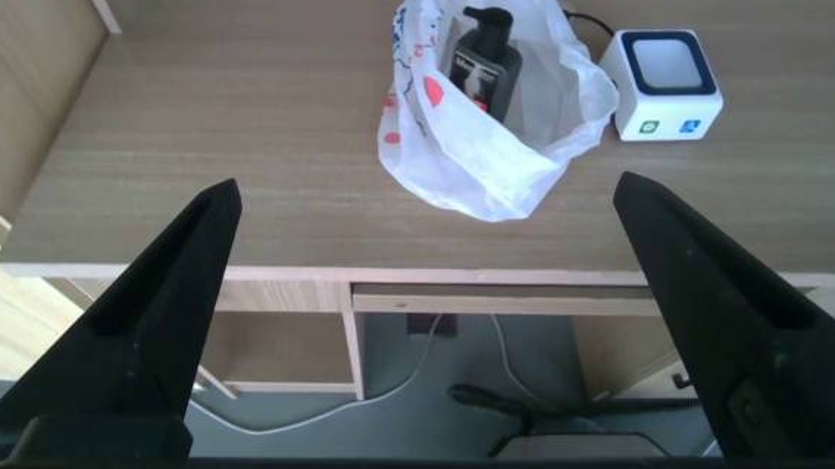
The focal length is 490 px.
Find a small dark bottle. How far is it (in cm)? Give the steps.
Location: (487, 59)
Opposite edges: (454, 53), (519, 70)
Size in pixels = √((519 − 454)² + (70 − 53)²) = 67 px
Actual size ≈ 6.2 cm
Depth = focal length × actual size / size in pixels = 490 × 6.2 / 67 = 45.3 cm
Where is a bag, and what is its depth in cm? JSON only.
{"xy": [479, 166], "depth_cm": 41.2}
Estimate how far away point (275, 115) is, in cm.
52.6
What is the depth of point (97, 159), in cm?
49.1
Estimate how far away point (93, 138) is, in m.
0.506
